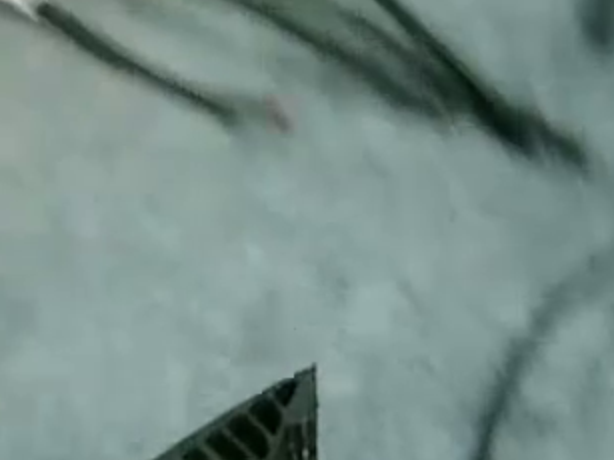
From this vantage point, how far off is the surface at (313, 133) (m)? approximately 0.244 meters
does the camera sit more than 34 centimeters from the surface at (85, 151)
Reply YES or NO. NO
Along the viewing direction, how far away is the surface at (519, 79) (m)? approximately 0.229 meters
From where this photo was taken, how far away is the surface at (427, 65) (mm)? approximately 237 millimeters
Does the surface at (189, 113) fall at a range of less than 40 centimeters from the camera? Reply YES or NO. YES
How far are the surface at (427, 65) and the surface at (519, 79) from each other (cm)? approximately 2.5 centimeters
